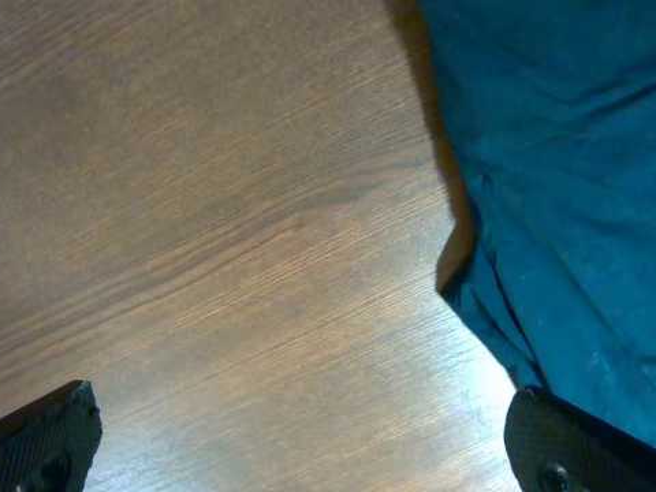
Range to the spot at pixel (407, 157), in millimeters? From where the picture was taken, the spot at pixel (407, 157) is about 312 mm away.
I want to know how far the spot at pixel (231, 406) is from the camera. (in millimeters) The spot at pixel (231, 406) is at a depth of 341 mm.
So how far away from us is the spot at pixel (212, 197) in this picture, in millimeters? Measured from the camera, the spot at pixel (212, 197) is 311 mm away.
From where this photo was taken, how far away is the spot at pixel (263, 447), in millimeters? Judging by eye, the spot at pixel (263, 447) is 349 mm from the camera.
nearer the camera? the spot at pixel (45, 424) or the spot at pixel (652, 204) For the spot at pixel (45, 424) versus the spot at pixel (652, 204), closer to the camera is the spot at pixel (45, 424).
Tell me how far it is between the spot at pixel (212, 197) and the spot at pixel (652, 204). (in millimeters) The actual distance between the spot at pixel (212, 197) and the spot at pixel (652, 204) is close to 291 mm.
